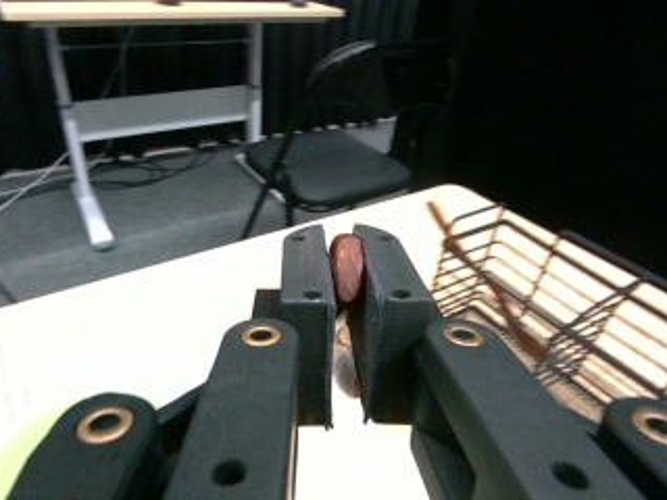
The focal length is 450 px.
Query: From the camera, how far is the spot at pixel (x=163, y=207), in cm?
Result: 176.5 cm.
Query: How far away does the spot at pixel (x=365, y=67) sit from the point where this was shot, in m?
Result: 0.935 m.
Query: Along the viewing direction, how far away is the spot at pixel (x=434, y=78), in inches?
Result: 41.9 in.
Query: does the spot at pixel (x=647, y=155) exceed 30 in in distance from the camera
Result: Yes.
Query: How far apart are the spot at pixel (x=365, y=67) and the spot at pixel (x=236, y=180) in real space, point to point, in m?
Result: 1.202 m.
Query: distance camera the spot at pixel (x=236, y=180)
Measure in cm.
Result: 202.4 cm.
